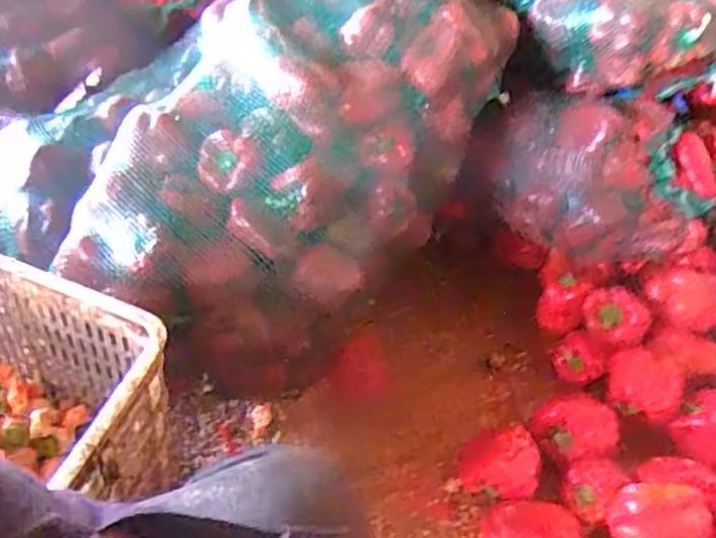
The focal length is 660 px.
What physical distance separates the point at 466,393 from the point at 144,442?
515 millimetres

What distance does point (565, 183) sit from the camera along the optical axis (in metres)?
1.08

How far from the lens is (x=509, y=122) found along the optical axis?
45.67 inches

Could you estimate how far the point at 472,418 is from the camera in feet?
3.40

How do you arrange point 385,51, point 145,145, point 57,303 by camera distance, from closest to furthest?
point 57,303 < point 145,145 < point 385,51

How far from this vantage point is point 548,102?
45.26 inches

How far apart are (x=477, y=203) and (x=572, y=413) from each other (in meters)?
0.41

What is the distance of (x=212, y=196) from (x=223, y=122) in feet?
0.41

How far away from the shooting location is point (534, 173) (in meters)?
1.14

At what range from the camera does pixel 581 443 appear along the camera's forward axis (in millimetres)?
956

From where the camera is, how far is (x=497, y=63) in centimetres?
102.0

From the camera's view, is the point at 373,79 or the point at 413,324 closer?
the point at 373,79

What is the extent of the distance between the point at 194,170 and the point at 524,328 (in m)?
0.61

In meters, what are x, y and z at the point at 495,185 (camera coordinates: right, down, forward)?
(0.244, -0.148, 1.187)

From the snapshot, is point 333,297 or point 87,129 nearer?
point 333,297

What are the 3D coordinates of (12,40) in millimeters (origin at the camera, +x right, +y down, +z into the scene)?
(-703, -464, 1296)

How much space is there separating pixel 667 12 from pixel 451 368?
0.63 meters

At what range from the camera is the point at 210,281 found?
84.2 centimetres

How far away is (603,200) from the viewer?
3.507ft

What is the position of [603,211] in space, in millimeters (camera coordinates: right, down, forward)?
(391, -93, 1076)

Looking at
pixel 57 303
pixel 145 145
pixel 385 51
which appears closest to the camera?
pixel 57 303

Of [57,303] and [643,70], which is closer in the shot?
[57,303]

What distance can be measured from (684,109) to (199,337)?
90.1 cm
